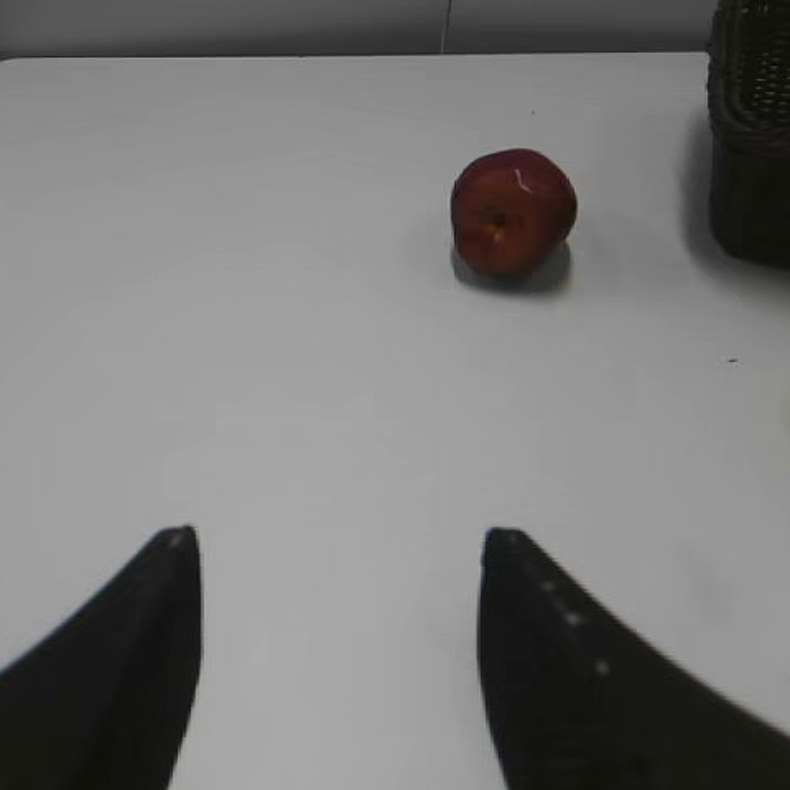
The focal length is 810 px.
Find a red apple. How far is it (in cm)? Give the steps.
Location: (514, 213)
Endpoints: (513, 150), (513, 280)
Apparent span = 280 - 150 = 130 px
Actual span ≈ 7.5 cm
Depth = focal length · actual span / apparent span = 810 · 7.5 / 130 = 46.7 cm
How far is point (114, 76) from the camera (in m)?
0.657
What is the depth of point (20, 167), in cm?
58.1
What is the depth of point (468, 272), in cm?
50.1
